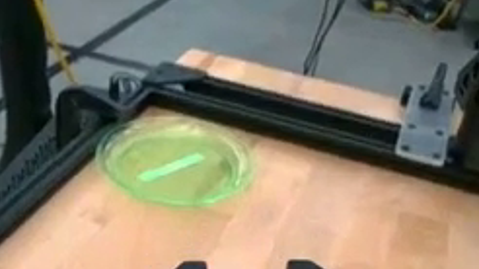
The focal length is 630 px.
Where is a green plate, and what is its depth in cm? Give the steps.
Position in the image: (172, 160)
Edge pixels: (100, 161), (250, 161)
Apparent size = 250 - 100 = 150 px
Real size ~ 15.2 cm
Depth = focal length * real size / apparent size = 630 * 15.2 / 150 = 63.8 cm
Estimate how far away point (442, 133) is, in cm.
69.4
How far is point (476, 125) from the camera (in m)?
0.624
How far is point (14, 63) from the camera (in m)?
1.739
